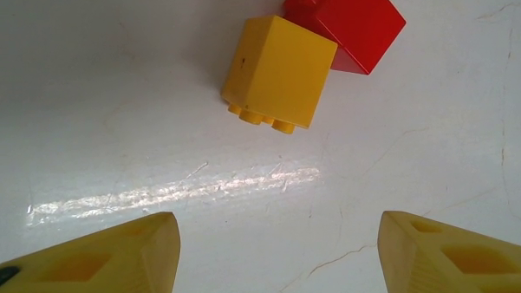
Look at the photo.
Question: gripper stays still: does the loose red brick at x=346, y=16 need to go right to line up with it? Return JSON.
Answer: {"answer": false}

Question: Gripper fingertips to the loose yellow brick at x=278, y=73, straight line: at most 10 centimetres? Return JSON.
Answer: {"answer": true}

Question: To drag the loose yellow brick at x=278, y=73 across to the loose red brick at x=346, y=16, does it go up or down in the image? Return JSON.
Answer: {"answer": "up"}

